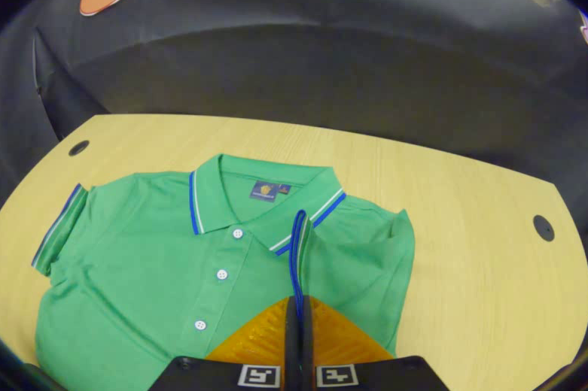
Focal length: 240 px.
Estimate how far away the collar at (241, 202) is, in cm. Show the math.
True size ≈ 14.9 cm
Opposite edges: (190, 196), (329, 214)
Size in pixels = √((329 - 190)² + (214 - 196)²) = 140 px
Distance from the camera = focal length · true size / size in pixels = 240 · 14.9 / 140 = 25.5 cm
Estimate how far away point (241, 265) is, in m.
0.194
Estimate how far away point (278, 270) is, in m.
0.193
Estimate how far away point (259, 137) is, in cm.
34.6
